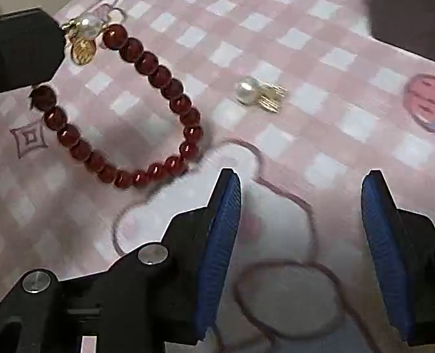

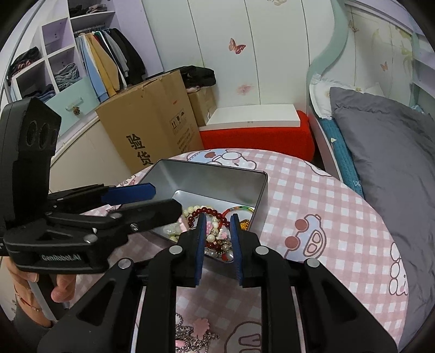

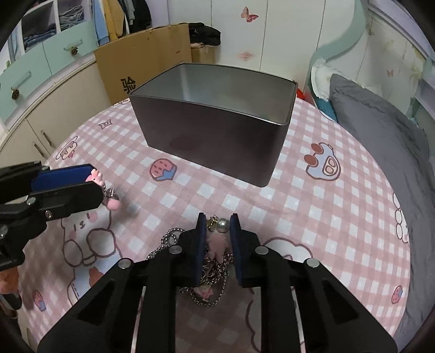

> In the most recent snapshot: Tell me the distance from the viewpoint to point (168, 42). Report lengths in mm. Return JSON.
{"estimate_mm": 556}
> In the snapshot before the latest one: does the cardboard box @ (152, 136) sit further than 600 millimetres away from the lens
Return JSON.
{"estimate": true}
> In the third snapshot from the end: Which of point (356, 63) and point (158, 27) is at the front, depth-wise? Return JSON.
{"estimate": "point (356, 63)"}
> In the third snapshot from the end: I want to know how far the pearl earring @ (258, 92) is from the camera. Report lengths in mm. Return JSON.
{"estimate_mm": 164}
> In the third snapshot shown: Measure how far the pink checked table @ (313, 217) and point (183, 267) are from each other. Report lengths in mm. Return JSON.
{"estimate_mm": 113}
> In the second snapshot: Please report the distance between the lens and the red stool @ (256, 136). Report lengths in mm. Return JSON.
{"estimate_mm": 1027}
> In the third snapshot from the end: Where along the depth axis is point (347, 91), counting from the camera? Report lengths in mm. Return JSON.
{"estimate_mm": 151}
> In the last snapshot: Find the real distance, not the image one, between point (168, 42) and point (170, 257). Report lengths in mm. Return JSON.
{"estimate_mm": 827}
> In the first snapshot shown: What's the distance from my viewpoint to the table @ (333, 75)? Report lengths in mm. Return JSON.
{"estimate_mm": 157}
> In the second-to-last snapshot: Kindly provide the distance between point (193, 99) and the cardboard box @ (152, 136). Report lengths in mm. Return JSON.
{"estimate_mm": 387}
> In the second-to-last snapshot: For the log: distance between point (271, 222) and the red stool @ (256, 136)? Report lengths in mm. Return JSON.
{"estimate_mm": 913}
